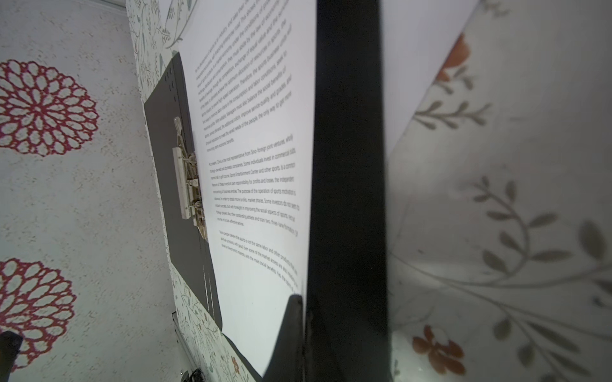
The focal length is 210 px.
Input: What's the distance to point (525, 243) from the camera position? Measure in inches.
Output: Approximately 2.2 inches
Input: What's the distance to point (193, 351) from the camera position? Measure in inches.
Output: Approximately 16.8 inches
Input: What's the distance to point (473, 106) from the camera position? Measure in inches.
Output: Approximately 2.4 inches
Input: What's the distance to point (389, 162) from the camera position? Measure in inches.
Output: Approximately 3.2 inches
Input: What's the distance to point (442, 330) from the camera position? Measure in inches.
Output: Approximately 3.0 inches
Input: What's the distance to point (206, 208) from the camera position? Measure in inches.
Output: Approximately 9.2 inches
